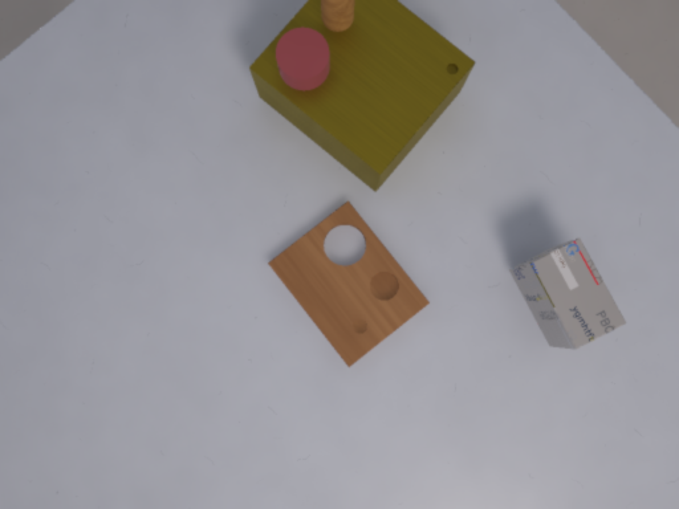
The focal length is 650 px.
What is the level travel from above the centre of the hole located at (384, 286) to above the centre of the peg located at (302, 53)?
16.1 centimeters
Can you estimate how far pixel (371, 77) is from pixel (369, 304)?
16.4 centimeters
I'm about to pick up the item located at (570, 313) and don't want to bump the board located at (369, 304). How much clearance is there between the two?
6.6 centimeters
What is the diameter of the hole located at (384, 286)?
2.2 centimeters
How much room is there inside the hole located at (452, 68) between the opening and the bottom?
0.4 centimeters
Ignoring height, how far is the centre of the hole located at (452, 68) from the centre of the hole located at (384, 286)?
15.4 centimeters
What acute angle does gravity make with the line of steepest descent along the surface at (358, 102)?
90°
